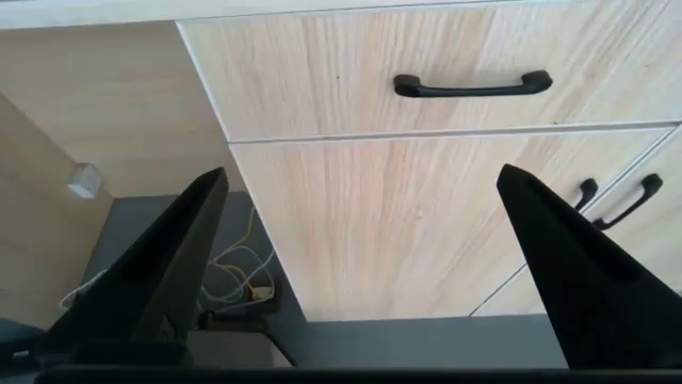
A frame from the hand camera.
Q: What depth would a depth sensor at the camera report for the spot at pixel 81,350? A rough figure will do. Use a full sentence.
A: The scene depth at the spot at pixel 81,350 is 61 mm.
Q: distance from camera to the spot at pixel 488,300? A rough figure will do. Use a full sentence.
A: By my estimate, the spot at pixel 488,300 is 872 mm from the camera.
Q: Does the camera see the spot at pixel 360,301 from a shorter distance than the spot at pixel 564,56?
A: nope
